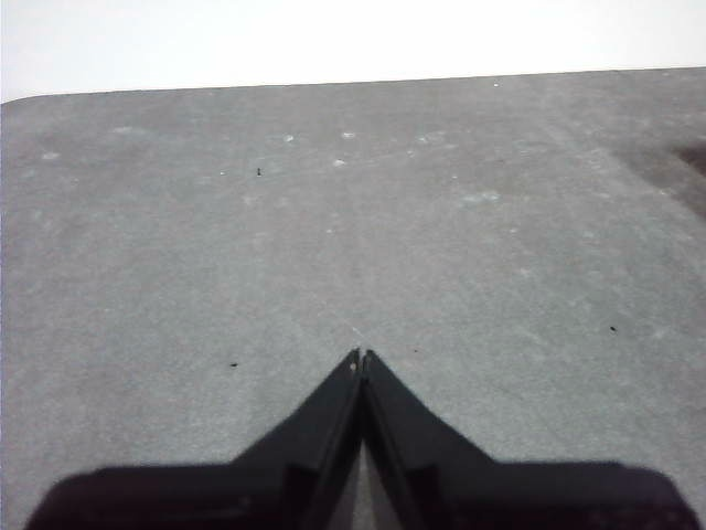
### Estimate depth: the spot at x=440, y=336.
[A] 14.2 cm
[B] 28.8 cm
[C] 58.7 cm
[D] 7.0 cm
B

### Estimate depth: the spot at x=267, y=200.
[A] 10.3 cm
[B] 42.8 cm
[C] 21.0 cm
B

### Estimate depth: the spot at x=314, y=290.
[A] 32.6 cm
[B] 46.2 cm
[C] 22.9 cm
A

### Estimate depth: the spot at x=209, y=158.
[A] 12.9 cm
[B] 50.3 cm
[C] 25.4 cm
B

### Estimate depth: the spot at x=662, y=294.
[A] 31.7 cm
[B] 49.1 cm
A

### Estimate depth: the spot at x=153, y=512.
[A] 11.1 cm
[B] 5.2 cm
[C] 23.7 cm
B

